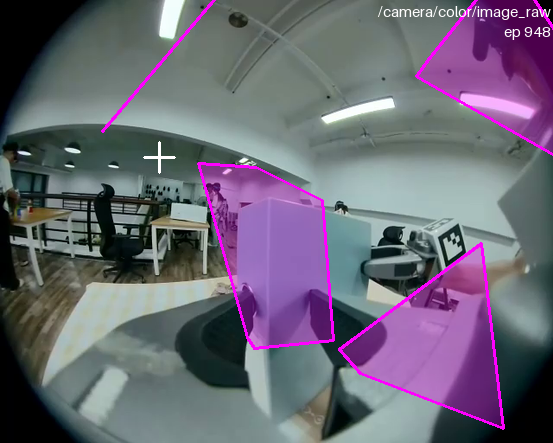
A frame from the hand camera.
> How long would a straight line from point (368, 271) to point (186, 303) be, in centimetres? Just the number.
48
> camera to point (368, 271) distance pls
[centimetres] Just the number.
16
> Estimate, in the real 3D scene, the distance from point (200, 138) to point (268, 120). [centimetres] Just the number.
153
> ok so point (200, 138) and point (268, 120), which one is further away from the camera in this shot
point (268, 120)
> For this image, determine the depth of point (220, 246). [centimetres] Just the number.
319
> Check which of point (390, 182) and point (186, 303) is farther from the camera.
point (390, 182)
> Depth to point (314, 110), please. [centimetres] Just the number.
215
